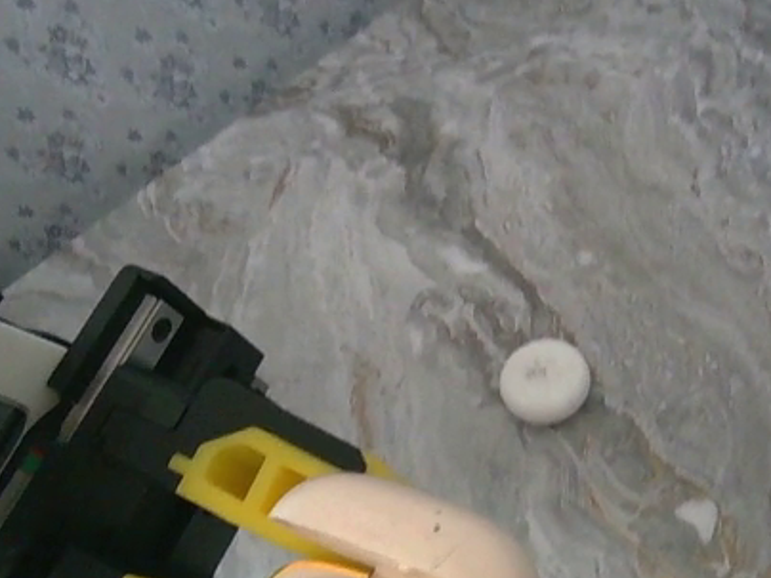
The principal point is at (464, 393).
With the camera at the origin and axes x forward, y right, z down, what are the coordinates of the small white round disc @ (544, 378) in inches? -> (15.7, 1.7, -0.3)
